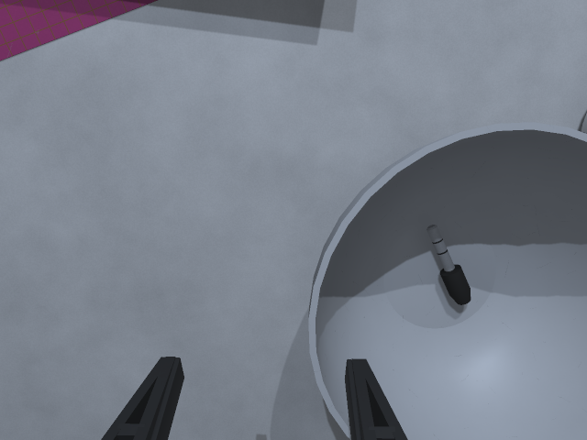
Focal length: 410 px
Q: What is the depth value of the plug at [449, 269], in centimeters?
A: 24.4 cm
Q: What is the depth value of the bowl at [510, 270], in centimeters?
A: 25.5 cm
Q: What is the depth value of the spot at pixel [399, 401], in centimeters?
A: 23.7 cm
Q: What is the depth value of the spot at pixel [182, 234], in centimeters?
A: 24.4 cm
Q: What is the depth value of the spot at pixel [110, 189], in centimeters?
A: 23.6 cm
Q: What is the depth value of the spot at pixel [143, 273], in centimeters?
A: 24.7 cm
